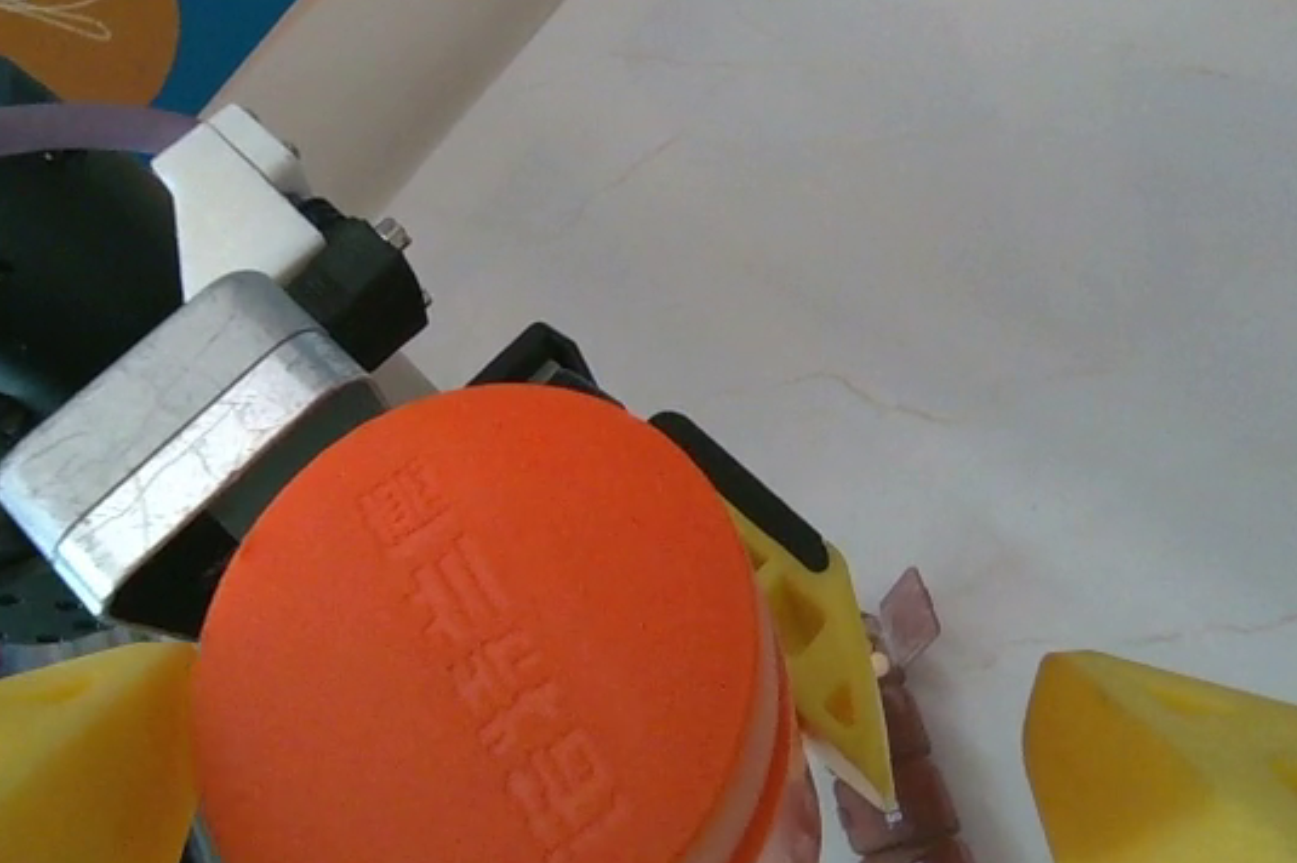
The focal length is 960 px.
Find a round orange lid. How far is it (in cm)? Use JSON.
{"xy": [476, 684], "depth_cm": 7.4}
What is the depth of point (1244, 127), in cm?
42.5
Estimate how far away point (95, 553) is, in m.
0.11
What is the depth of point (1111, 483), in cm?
38.6
